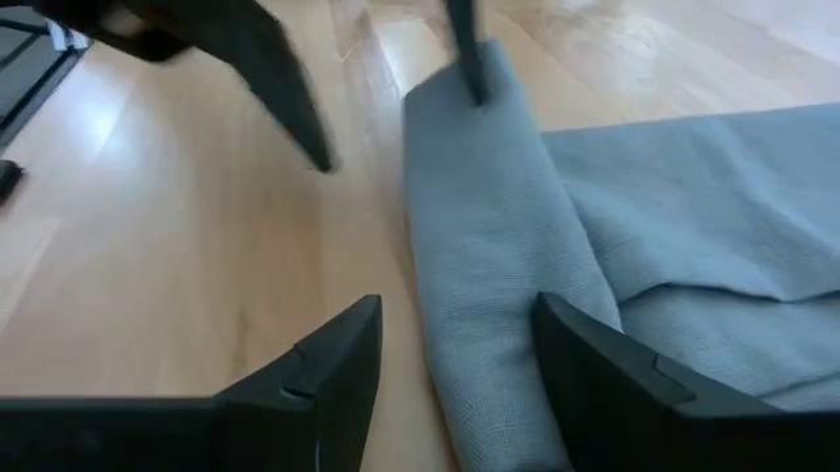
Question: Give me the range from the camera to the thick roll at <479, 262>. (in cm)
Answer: 11.0 cm

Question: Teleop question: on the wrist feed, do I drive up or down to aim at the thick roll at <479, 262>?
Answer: up

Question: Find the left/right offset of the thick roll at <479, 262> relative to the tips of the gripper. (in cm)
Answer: right: 0.4 cm

